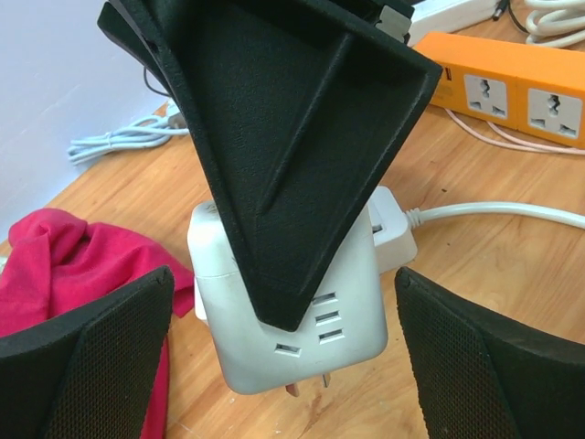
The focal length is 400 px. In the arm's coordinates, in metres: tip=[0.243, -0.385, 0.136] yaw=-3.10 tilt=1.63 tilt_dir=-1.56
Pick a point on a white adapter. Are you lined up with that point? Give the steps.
White adapter: pixel (271, 357)
Spot straight below the gripper: (369, 387)
Gap right in the image: about 0.000 m
Gap up in the image: about -0.036 m (as if seen from straight overhead; perspective puts the point's pixel above the landing spot)
Image right, in the arm's axes = (cos(yaw), sin(yaw)) = (cos(-3.10), sin(-3.10)) = (-0.999, -0.042)
Image up, in the arm's axes = (-sin(yaw), cos(yaw)) = (0.042, -0.999)
Move = gap right * image right + gap up * image up = 0.000 * (-0.999, -0.042) + (-0.036) * (0.042, -0.999) = (-0.002, 0.036) m
New position = tip + move = (0.243, -0.385) + (-0.002, 0.036) = (0.241, -0.349) m
Length of the move = sqrt((-0.002)^2 + 0.036^2) = 0.036 m
Lined up (within 0.02 m)? 0.036 >= 0.02, so no
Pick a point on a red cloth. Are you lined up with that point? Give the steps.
Red cloth: pixel (74, 258)
Spot straight below the gripper: (369, 387)
Gap right in the image: about -0.221 m
Gap up in the image: about 0.115 m
Image right, in the arm's axes = (cos(yaw), sin(yaw)) = (cos(-3.10), sin(-3.10)) = (-0.999, -0.042)
Image up, in the arm's axes = (-sin(yaw), cos(yaw)) = (0.042, -0.999)
Move = gap right * image right + gap up * image up = -0.221 * (-0.999, -0.042) + 0.115 * (0.042, -0.999) = (0.226, -0.106) m
New position = tip + move = (0.243, -0.385) + (0.226, -0.106) = (0.469, -0.491) m
Length of the move = sqrt(0.226^2 + (-0.106)^2) = 0.250 m
Lined up (within 0.02 m)? 0.250 >= 0.02, so no
